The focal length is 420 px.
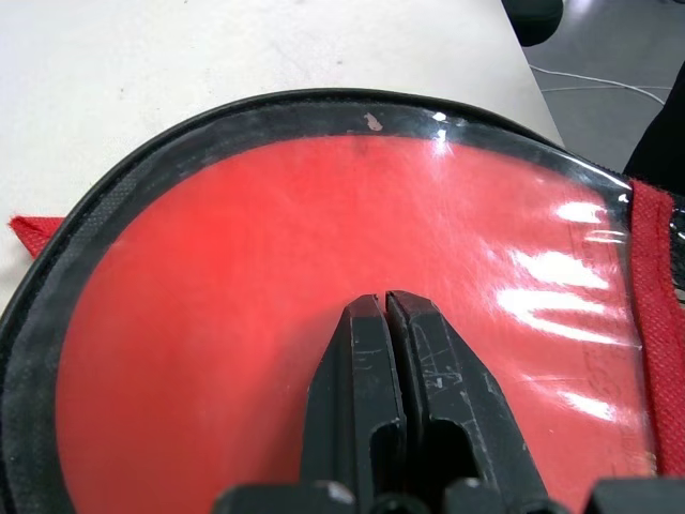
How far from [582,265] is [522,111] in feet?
0.259

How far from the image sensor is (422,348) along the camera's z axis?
0.234 ft

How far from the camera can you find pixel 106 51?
18.6 cm

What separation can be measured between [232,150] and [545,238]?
10.1cm

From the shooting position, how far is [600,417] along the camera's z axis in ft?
0.340

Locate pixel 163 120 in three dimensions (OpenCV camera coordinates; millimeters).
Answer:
(-69, -54, 161)

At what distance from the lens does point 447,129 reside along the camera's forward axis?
0.145 m

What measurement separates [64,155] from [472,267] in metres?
0.144

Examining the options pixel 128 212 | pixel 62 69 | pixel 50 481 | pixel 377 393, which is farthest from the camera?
pixel 62 69

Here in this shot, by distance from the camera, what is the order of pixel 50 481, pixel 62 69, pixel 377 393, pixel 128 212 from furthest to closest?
pixel 62 69 > pixel 128 212 > pixel 50 481 > pixel 377 393

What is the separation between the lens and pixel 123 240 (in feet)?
0.370

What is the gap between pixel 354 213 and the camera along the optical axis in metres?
0.126

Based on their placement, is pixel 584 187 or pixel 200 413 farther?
pixel 584 187

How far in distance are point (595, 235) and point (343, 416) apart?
10.9cm

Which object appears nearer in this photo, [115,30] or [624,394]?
[624,394]

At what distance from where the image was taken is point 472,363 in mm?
70

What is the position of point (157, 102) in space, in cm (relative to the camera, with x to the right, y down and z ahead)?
(-7.4, -6.3, 16.7)

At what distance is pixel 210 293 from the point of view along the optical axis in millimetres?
109

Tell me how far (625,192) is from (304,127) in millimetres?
108

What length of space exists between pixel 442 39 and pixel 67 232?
0.588 ft

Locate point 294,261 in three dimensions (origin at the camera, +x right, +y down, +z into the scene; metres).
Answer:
(-0.013, 0.000, 0.116)

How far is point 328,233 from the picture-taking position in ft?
0.400
